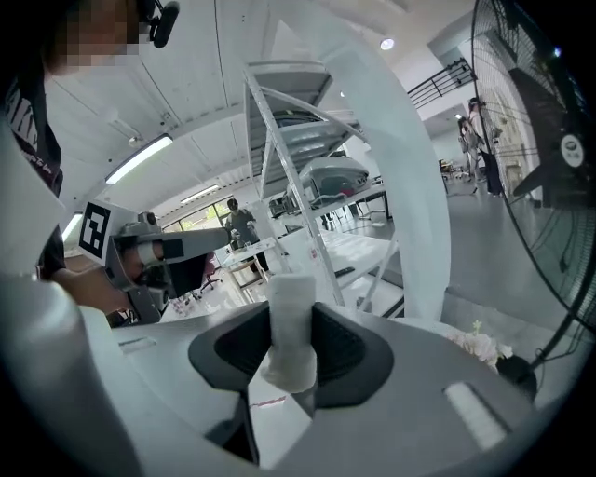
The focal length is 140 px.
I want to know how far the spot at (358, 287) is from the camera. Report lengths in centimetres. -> I'd estimate 125 cm.
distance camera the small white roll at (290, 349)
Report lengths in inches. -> I'd estimate 4 in.
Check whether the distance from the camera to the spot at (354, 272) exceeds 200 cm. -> no
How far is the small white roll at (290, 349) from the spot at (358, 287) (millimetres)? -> Roughly 1370 mm.
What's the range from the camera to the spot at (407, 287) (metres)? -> 0.72 m from the camera.
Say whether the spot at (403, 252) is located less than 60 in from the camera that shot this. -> yes
